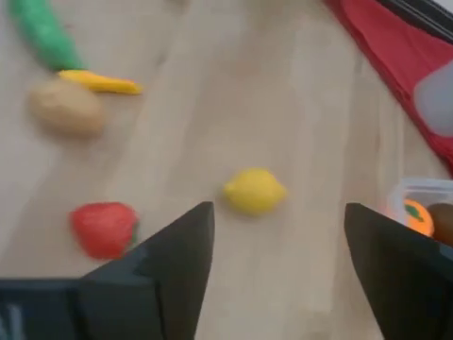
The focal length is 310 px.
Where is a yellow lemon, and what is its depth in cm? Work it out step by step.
Location: (255, 192)
Edge pixels: (237, 173), (270, 210)
Span in pixels = √((270 − 237)² + (210 − 173)²) = 50 px
Physical span ≈ 4.5 cm
Distance = focal length × physical span / span in pixels = 310 × 4.5 / 50 = 27.9 cm
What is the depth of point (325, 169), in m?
0.358
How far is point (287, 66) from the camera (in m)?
0.385
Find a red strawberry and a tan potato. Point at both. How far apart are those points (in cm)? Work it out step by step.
Red strawberry: pixel (104, 221), depth ≈ 21.3 cm
Tan potato: pixel (66, 107), depth ≈ 23.1 cm
Offset in the image plane ≈ 9.1 cm
Depth offset = 23.1 − 21.3 = 1.8 cm
Total distance = √(offset in the image plane² + depth offset²) = √(9.1² + 1.8²) = 9.3 cm
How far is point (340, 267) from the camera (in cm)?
32.5
